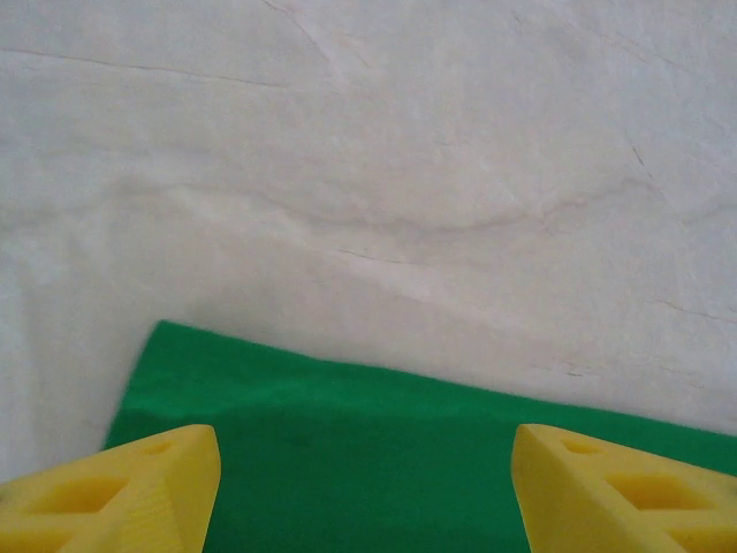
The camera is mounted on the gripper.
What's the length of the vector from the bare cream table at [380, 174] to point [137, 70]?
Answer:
Around 100 mm.
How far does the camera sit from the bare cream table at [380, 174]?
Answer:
Around 189 mm.
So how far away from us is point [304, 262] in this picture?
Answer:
Around 178 mm.
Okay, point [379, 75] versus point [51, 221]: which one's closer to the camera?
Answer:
Point [51, 221].
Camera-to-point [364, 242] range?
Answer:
Around 185 mm.
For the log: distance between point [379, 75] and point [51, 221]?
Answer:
Around 138 mm.
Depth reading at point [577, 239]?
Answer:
Around 212 mm.
